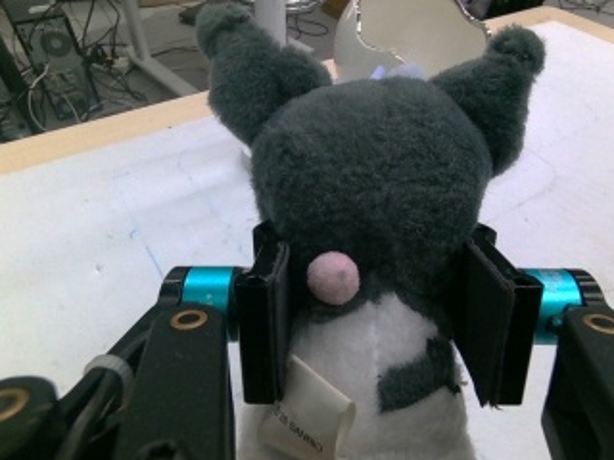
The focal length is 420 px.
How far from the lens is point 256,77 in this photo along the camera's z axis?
9.1 centimetres

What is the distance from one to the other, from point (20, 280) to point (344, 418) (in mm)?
274

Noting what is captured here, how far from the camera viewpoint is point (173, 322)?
0.228 ft

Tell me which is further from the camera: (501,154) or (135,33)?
(135,33)

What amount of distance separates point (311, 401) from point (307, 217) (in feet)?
0.114

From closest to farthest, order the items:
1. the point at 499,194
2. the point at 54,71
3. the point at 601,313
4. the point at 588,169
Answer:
the point at 601,313, the point at 499,194, the point at 588,169, the point at 54,71

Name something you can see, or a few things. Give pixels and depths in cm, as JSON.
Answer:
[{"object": "paper tag", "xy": [307, 422], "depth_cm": 7.7}, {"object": "dark grey plush toy", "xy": [375, 181], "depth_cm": 8.0}]

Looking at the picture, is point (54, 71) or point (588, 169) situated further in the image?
point (54, 71)

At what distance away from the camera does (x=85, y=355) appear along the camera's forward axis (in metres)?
0.239

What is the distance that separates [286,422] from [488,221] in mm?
280

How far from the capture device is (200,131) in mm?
387

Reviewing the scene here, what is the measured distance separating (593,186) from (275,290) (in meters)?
0.374

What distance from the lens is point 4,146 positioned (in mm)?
399

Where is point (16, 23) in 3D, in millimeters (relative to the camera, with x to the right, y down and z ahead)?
(-864, -615, 1284)

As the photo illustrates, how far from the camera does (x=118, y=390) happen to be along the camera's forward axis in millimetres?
64

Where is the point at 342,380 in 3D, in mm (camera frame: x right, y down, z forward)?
(7, 28, 78)

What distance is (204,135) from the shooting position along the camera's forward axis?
38.4cm

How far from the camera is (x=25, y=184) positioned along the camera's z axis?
0.335 metres
